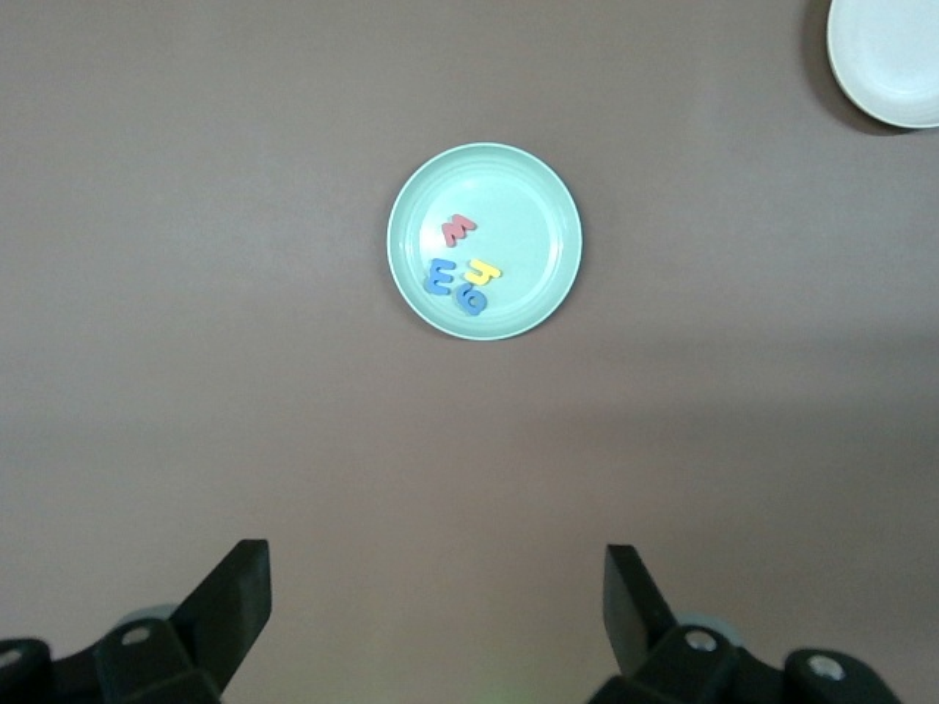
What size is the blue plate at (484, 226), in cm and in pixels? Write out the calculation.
Physical size ≈ 19.9 cm
Opposite edges: (484, 144), (484, 339)
Apparent size = 339 − 144 = 195 px
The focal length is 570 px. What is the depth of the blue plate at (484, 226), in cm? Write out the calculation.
Distance = focal length × physical size / apparent size = 570 × 19.9 / 195 = 58.2 cm
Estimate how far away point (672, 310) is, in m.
0.62
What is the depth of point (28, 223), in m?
0.61
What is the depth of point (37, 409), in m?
0.64
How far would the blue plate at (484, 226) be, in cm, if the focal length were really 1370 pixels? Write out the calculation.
Distance = focal length × physical size / apparent size = 1370 × 19.9 / 195 = 139.8 cm
